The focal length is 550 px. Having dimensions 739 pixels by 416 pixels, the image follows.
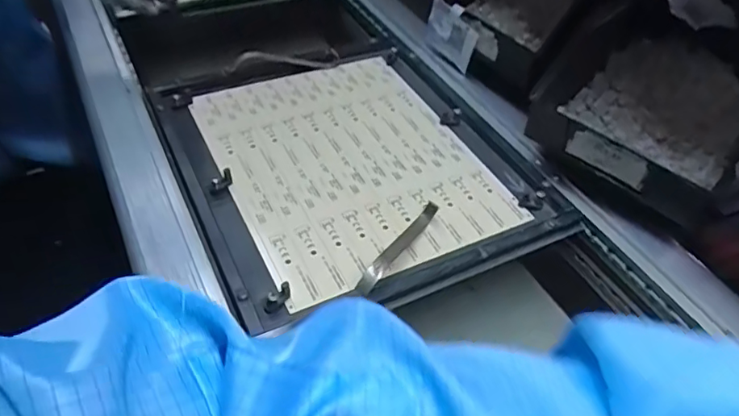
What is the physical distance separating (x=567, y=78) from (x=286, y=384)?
0.382 meters

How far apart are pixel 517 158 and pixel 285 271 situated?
0.743ft

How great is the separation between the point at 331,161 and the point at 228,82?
145mm

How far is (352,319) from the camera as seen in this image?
0.711 feet

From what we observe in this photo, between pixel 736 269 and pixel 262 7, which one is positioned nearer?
pixel 736 269

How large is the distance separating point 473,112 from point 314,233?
7.89 inches

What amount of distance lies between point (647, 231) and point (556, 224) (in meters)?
0.072

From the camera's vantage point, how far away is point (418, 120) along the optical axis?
1.711 ft

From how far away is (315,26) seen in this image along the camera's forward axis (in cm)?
70.5

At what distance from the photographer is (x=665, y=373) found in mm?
202

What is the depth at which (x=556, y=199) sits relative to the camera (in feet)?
1.459

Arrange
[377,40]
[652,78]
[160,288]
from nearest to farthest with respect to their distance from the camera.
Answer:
[160,288], [652,78], [377,40]

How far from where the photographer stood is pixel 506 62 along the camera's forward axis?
51.9 centimetres

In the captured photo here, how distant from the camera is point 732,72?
1.623 feet

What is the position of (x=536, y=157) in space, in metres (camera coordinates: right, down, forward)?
(0.148, -0.045, 0.489)

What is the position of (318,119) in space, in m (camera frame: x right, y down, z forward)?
(-0.048, -0.083, 0.516)

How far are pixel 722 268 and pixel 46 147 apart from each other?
2.830 feet

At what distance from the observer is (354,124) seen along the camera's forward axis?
512 millimetres

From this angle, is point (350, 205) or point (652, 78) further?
point (652, 78)

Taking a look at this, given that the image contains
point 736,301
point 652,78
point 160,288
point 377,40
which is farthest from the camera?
point 377,40

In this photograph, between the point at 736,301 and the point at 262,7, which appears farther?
the point at 262,7

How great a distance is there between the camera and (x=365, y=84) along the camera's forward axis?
552 millimetres

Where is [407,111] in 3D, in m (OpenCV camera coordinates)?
(0.037, -0.093, 0.531)
